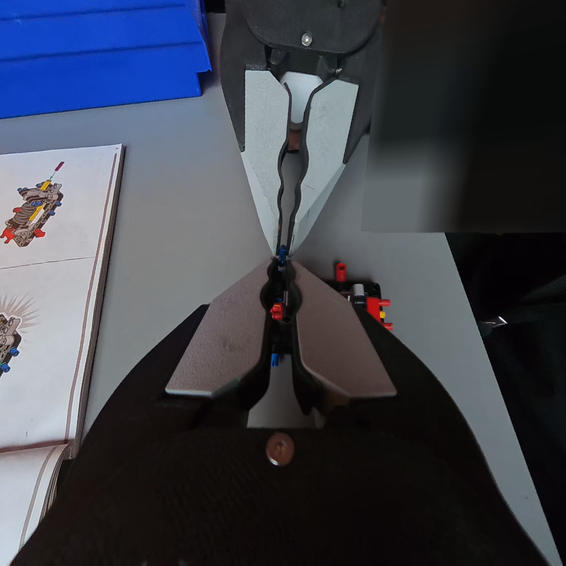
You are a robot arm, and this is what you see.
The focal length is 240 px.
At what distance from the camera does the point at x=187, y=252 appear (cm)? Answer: 20.2 cm
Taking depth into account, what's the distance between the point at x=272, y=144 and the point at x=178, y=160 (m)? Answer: 0.153 m
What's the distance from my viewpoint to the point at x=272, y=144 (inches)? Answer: 5.4 in
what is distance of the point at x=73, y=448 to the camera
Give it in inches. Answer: 5.7 in
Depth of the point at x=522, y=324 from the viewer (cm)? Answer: 18.2 cm
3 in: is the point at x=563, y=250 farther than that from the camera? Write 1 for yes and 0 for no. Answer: 1
